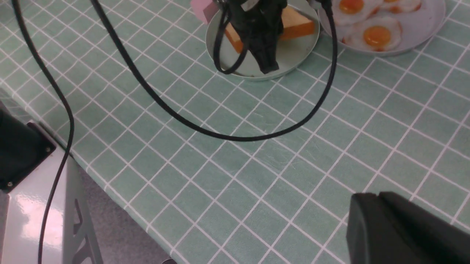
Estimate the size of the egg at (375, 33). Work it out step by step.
True size ~ 8.0 cm
Opposite edges: (346, 33), (401, 33)
Size in the image = 401 - 346 = 55 px
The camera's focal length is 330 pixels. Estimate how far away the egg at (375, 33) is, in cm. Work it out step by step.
Depth = focal length * true size / size in the image = 330 * 8.0 / 55 = 48.0 cm
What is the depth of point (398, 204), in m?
0.10
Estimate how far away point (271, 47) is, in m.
0.46
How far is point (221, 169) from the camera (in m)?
0.48
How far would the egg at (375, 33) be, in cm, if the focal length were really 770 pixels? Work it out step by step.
Depth = focal length * true size / size in the image = 770 * 8.0 / 55 = 112.0 cm
